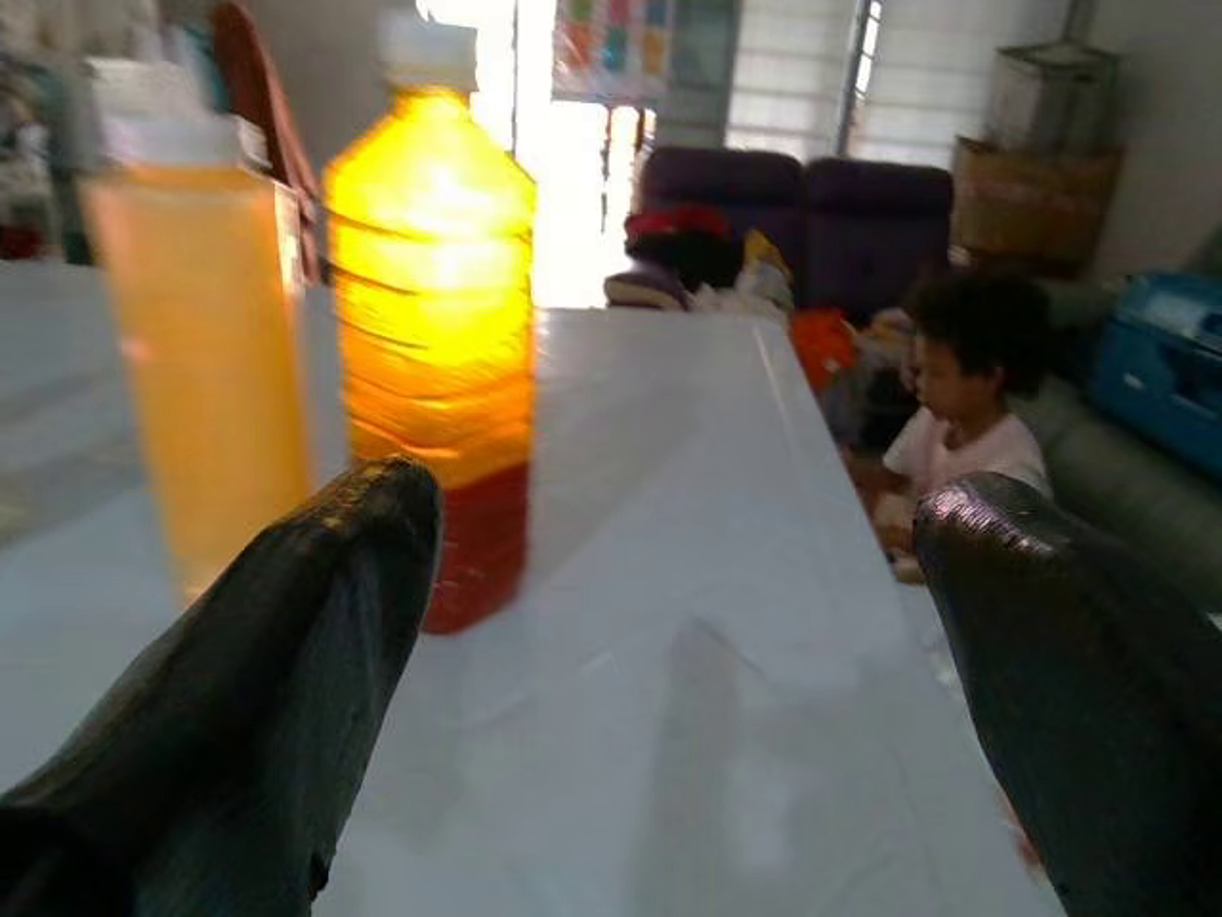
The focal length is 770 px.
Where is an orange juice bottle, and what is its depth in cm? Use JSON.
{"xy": [430, 209], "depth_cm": 22.5}
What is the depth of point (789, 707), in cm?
26.6
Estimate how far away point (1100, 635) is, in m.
0.066
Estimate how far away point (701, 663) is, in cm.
28.2
